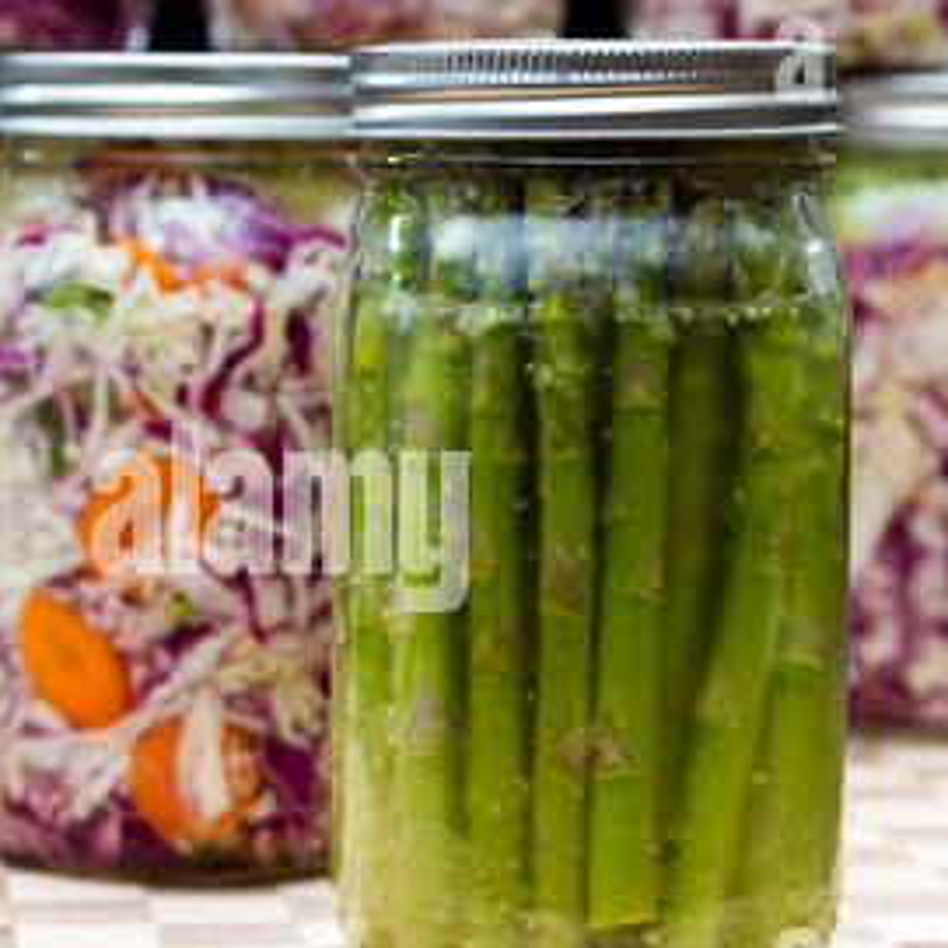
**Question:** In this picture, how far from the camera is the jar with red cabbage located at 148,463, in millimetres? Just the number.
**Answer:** 995

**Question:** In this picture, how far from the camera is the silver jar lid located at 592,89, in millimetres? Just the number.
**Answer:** 878

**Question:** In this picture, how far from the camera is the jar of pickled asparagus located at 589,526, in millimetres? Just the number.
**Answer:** 880

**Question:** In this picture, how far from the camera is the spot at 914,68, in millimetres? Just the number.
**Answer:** 1144

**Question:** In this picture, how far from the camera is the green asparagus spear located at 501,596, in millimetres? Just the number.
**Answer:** 885

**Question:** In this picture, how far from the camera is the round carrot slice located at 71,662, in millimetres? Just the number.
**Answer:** 1008

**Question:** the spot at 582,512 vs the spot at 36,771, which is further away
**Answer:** spot at 36,771

